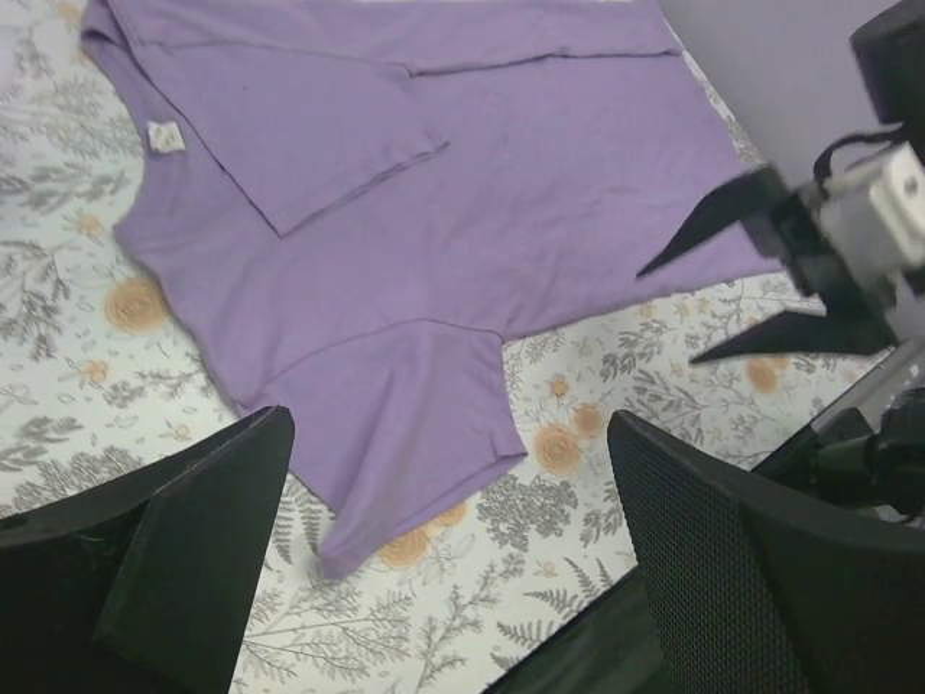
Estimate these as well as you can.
In the camera view, is neither 'the gripper is right of the white label @ <165, 136>' nor 'the white label @ <165, 136> is left of the gripper' false?

yes

Suppose another picture is butted against this photo's right edge. Is the white label @ <165, 136> nearer that shared border than the opposite edge?

no

